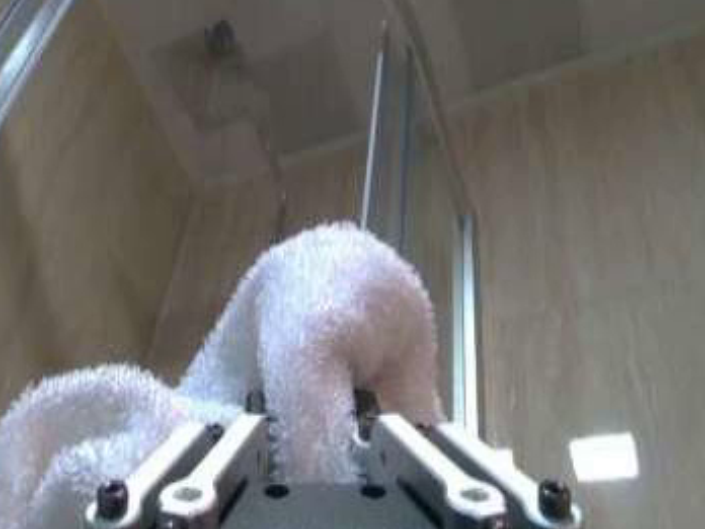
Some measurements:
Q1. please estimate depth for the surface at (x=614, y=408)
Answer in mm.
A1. 1264 mm.

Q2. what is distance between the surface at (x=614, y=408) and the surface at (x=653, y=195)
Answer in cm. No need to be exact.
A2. 41 cm.

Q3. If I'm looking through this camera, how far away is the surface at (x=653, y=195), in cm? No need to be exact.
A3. 148 cm.

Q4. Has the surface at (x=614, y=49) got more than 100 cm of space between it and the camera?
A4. Yes.

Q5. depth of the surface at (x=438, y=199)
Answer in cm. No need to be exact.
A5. 148 cm.

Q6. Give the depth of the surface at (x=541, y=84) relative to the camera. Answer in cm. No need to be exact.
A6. 180 cm.

